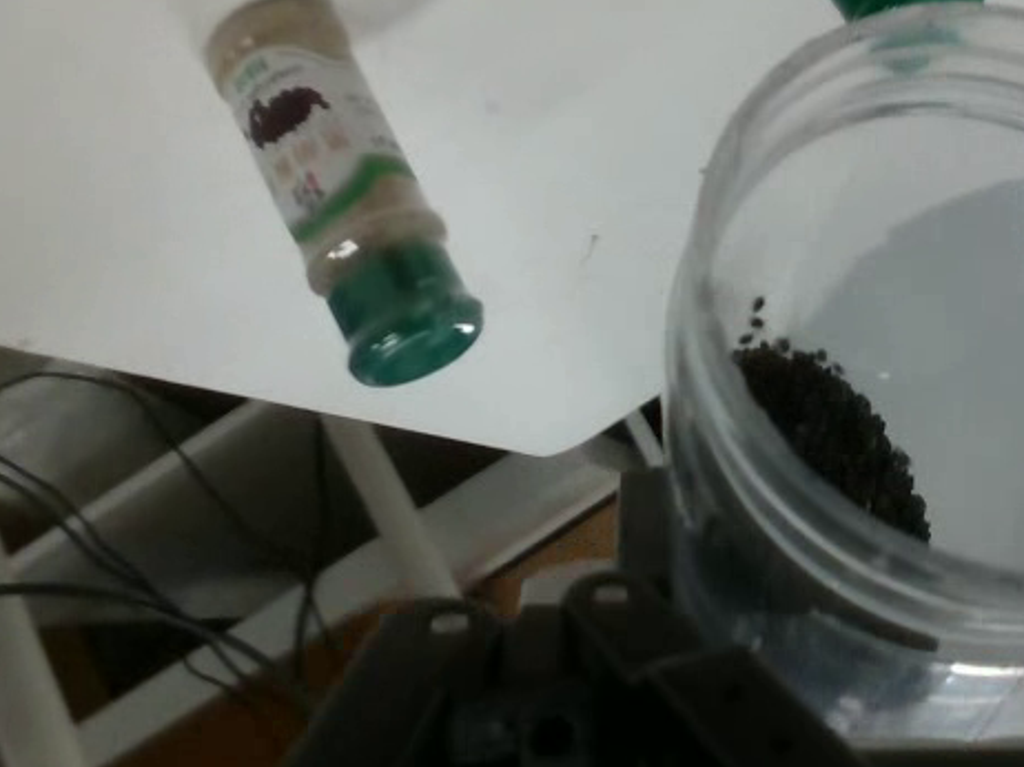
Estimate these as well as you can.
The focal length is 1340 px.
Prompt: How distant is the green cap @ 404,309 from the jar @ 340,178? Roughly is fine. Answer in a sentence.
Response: The actual distance between the jar @ 340,178 and the green cap @ 404,309 is close to 4cm.

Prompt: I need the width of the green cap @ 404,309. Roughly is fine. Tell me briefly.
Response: Measured across, the green cap @ 404,309 comes to 3cm.

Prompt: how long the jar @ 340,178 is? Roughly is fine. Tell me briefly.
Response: End to end, the jar @ 340,178 spans about 11cm.

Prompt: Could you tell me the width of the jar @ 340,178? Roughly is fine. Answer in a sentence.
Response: The span of the jar @ 340,178 from edge to edge is 3cm.

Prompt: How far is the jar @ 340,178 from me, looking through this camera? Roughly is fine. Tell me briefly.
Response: The camera depth at the jar @ 340,178 is 34cm.

